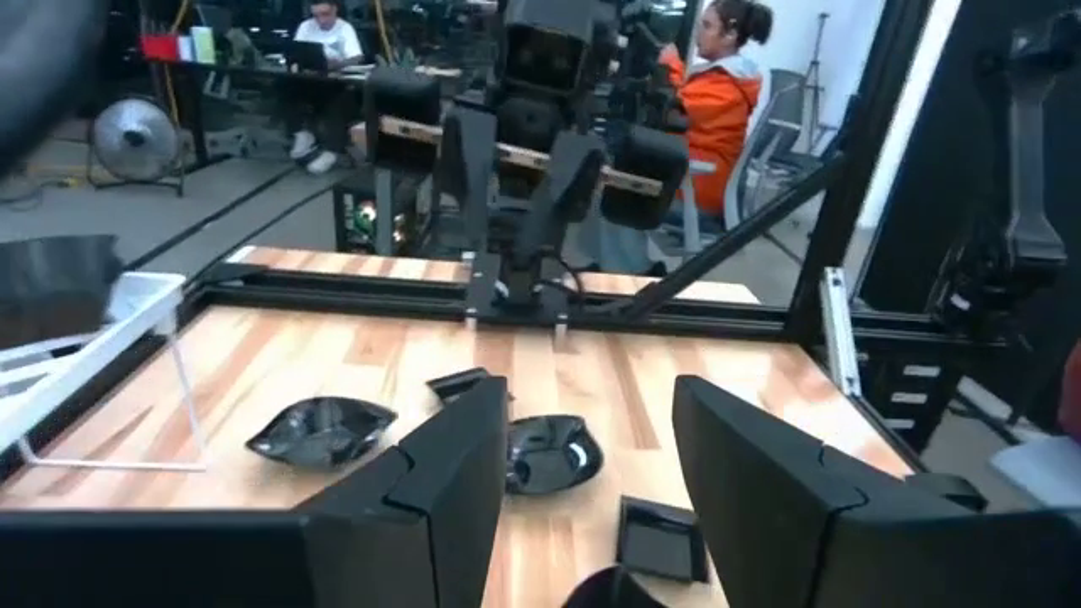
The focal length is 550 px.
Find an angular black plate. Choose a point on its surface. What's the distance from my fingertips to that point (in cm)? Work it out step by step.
Where the fingertips would meet: at (594, 404), depth ≈ 11.0 cm
Angular black plate: at (325, 431), depth ≈ 43.0 cm
Forward = object depth − fingertip depth = 43.0 − 11.0 = 32.0 cm
Right of the fingertips ≈ -18.3 cm
Down from the fingertips ≈ 7.7 cm
Distance = √(forward² + right² + down²) = √(32.0² + (-18.3)² + 7.7²) = 37.7 cm
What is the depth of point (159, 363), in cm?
52.3
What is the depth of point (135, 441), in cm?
42.8
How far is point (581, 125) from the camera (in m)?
0.327
